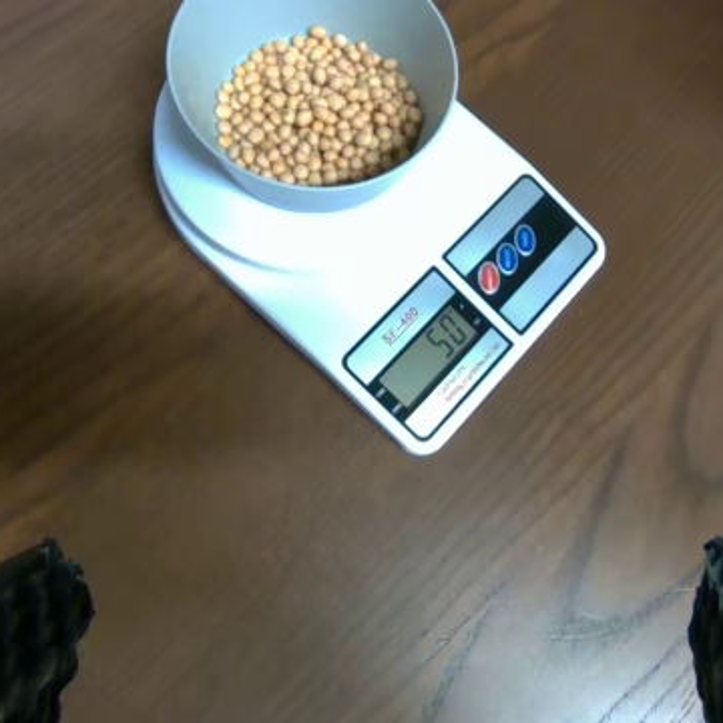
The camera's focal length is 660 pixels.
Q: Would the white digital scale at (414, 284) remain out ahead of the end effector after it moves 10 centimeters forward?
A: Yep.
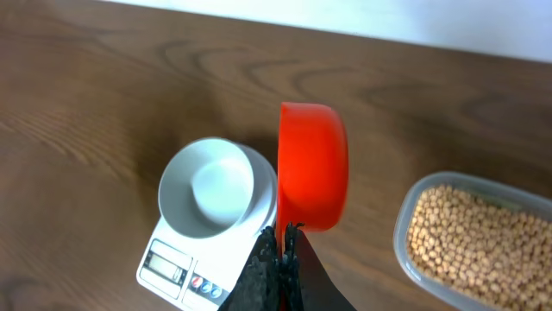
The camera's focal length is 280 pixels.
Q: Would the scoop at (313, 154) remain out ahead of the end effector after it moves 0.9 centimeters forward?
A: Yep.
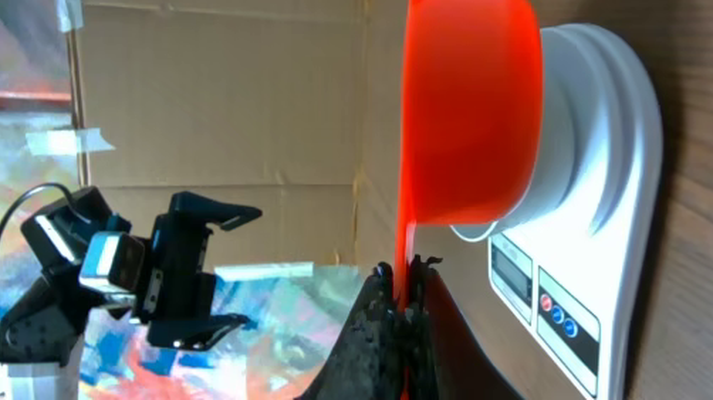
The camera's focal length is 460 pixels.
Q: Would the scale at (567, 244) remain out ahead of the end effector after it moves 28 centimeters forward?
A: Nope.
